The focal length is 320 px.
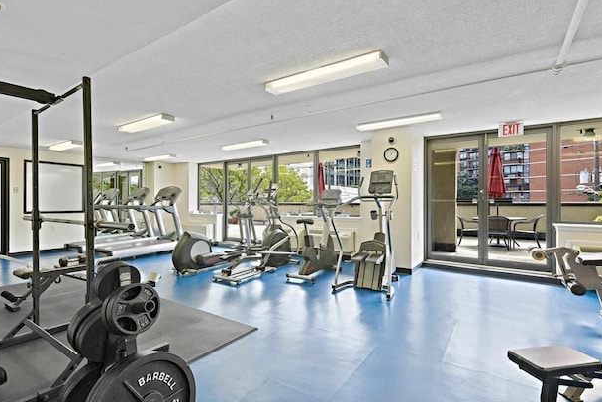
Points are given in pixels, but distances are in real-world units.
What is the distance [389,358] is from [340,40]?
251cm

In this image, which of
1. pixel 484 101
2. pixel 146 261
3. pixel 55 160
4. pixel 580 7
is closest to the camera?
pixel 580 7

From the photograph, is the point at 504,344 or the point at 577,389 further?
the point at 504,344

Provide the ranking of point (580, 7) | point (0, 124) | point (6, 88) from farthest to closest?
point (0, 124), point (6, 88), point (580, 7)

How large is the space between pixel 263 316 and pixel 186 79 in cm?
262

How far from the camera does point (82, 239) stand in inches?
335

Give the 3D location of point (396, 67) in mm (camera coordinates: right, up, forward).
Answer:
(882, 1230, 2924)

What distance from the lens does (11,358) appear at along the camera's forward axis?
259 cm

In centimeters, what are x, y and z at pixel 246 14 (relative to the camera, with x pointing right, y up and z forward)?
(-36, 121, 207)

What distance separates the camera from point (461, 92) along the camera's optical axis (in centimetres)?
353

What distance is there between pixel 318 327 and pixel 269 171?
5912mm

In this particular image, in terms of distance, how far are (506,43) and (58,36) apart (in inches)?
133

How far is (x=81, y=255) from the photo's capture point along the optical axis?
3.86 meters

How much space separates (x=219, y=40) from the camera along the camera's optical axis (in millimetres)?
2408

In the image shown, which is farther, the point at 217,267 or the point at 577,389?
the point at 217,267

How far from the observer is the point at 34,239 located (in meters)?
2.81

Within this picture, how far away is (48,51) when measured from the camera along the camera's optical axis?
8.53ft

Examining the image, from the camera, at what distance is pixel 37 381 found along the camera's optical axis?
2.27m

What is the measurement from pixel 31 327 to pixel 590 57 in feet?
16.8

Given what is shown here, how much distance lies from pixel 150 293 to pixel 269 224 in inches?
184

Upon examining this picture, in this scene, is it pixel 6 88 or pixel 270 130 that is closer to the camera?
pixel 6 88

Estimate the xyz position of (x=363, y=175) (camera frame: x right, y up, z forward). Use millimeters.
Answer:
(1220, 491, 6146)

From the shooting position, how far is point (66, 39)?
240 cm
